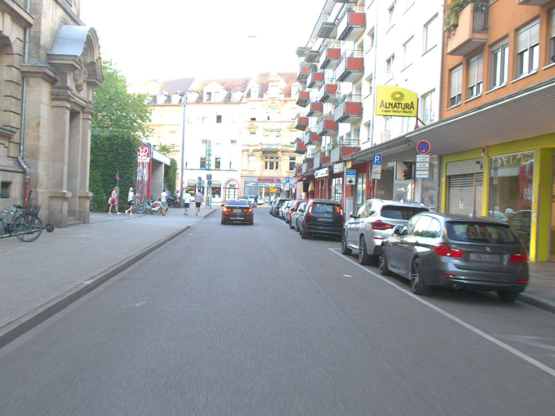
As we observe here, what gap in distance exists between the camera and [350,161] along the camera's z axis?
3996 cm

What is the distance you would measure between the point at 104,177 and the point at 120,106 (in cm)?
1479

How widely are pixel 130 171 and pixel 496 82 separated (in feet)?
92.1

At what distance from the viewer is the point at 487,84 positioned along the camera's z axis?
2093cm

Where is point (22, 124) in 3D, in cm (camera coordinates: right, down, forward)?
(-852, -265, 2055)

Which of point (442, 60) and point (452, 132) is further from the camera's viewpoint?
point (442, 60)

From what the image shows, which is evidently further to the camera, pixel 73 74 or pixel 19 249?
pixel 73 74

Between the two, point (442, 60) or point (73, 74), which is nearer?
point (73, 74)

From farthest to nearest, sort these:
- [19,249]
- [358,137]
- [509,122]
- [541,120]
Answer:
[358,137] > [509,122] > [541,120] > [19,249]

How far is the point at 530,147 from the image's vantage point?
1780cm

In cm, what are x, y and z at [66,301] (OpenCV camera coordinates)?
(-291, 123, 851)

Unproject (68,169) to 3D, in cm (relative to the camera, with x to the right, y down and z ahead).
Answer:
(-756, -133, 2227)

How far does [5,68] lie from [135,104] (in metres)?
43.4

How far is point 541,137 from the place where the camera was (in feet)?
56.2

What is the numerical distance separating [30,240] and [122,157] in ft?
89.4

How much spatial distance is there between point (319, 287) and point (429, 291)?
1926 mm

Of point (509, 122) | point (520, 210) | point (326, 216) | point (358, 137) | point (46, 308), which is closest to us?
point (46, 308)

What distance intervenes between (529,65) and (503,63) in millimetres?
2035

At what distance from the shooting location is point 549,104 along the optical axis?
564 inches

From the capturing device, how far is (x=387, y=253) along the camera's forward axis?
13.8 metres

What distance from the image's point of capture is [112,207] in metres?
42.9

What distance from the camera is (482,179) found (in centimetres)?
2137

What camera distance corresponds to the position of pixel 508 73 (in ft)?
63.0
